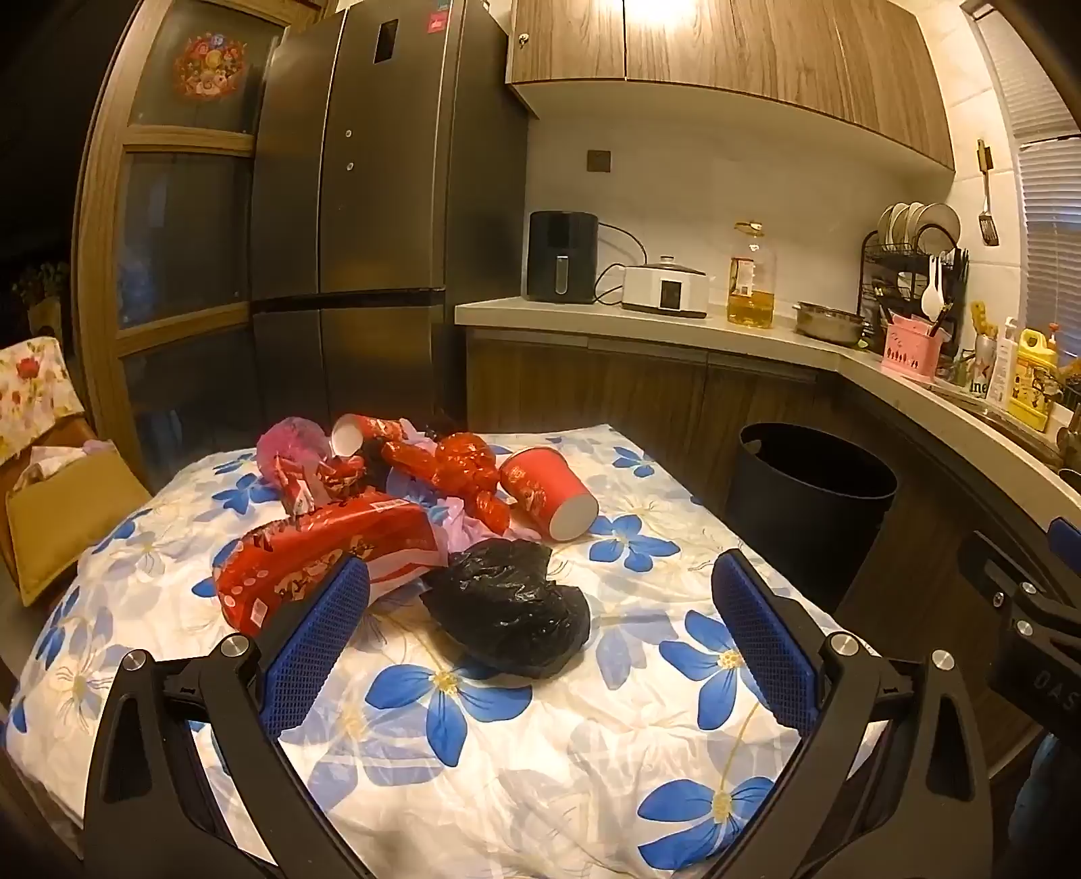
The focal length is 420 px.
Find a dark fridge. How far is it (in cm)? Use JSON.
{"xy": [379, 170], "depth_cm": 80.8}
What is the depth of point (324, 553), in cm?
21.7
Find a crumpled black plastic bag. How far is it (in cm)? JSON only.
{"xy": [511, 612], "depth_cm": 23.5}
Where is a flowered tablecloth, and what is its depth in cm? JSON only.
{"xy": [473, 744], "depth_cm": 19.6}
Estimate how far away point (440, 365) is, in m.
1.009
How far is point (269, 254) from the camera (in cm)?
97.6
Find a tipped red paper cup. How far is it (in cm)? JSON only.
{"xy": [548, 494], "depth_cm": 36.7}
